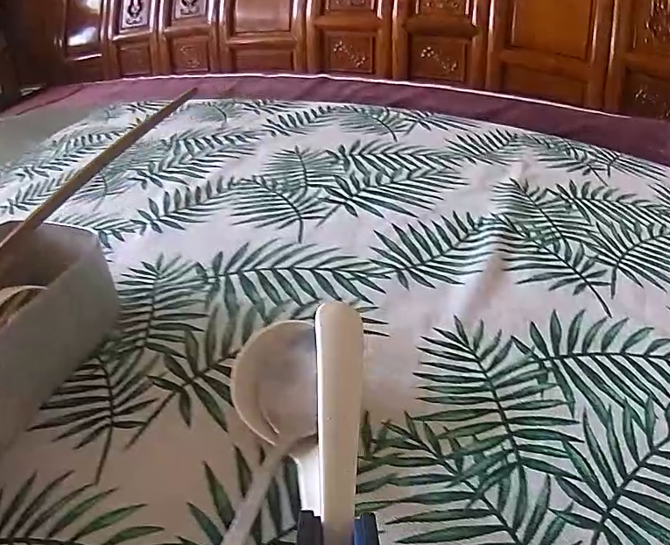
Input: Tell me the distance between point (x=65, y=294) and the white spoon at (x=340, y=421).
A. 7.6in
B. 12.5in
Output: A.
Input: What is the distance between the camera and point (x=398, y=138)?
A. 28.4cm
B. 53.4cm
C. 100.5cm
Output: B.
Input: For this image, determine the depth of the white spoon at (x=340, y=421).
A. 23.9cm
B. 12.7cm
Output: B.
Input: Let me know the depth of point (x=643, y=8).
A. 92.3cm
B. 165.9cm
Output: A.
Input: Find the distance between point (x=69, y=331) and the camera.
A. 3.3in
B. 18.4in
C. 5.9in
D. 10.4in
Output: D.
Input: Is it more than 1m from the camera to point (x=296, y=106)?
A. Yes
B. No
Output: B.
